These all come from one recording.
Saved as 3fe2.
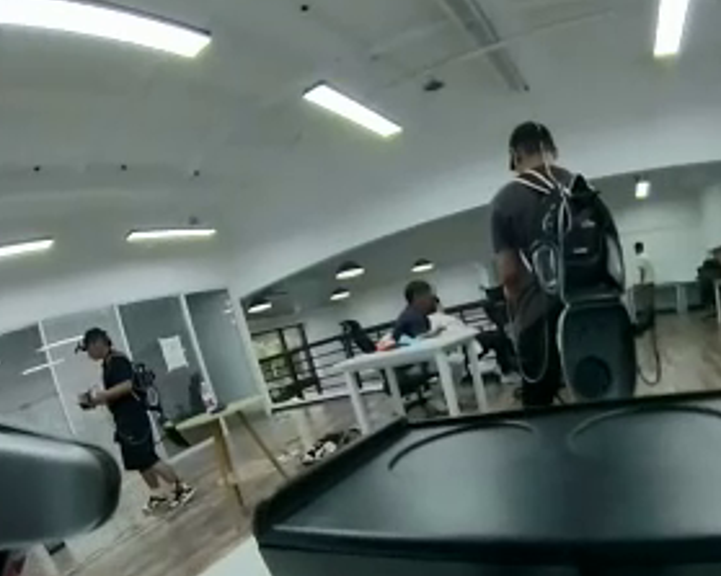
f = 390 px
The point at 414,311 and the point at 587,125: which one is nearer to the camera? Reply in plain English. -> The point at 414,311 is the nearer one.
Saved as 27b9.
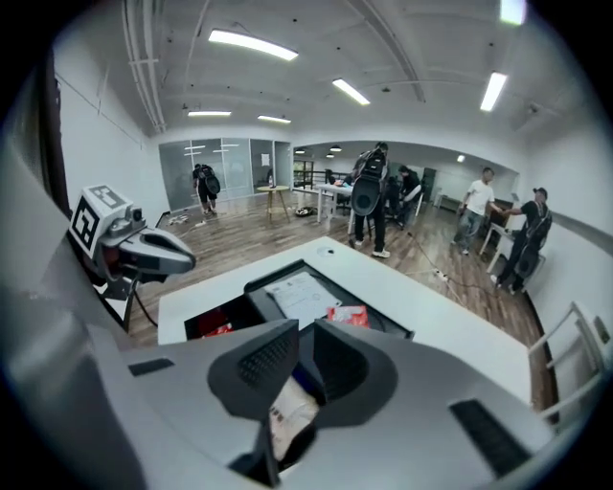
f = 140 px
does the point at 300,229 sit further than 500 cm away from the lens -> No
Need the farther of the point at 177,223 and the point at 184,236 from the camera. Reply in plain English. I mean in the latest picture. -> The point at 177,223.
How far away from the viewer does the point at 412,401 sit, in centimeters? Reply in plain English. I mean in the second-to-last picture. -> About 359 cm.
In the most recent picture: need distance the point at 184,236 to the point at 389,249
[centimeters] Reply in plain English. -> 355 cm or so.
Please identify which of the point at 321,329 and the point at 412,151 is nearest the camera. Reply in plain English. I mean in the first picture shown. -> The point at 412,151.
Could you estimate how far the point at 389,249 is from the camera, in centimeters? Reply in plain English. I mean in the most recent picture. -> It's 205 cm away.
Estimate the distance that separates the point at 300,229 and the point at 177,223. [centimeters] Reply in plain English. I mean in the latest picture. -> 302 cm or so.
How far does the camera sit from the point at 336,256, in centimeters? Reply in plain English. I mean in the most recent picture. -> Approximately 48 cm.
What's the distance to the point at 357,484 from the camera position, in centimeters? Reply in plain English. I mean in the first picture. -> Looks like 18 cm.
